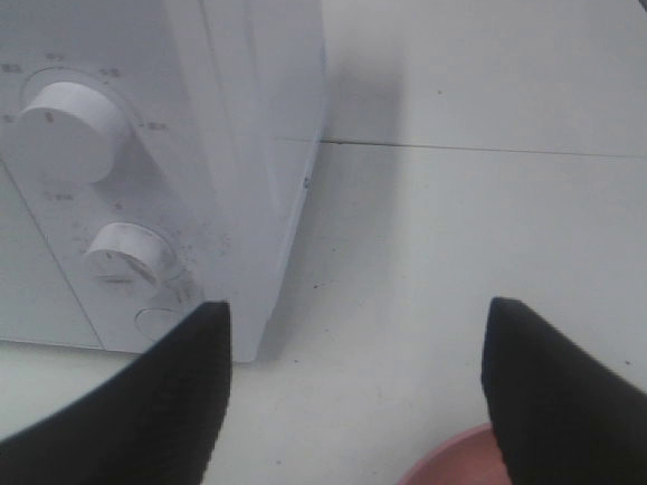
Give me the fingertip distance to the round pink plate at (467, 459). In centimeters, please. Reply in plain English.
The distance from the fingertips to the round pink plate at (467, 459) is 19.8 cm.

What move in the plane normal to the approach direction makes the tool tip face the round button at (70, 133) head-on in centimeters? Reply in plain English.
The in-plane displacement between the gripper axis and the round button at (70, 133) amounts to 10.4 cm left and 1.9 cm up.

remaining gripper advance to the round button at (70, 133) in centimeters? Reply in plain English.
Moving straight along its axis, the tool tip reaches the level of the round button at (70, 133) after 10.3 cm.

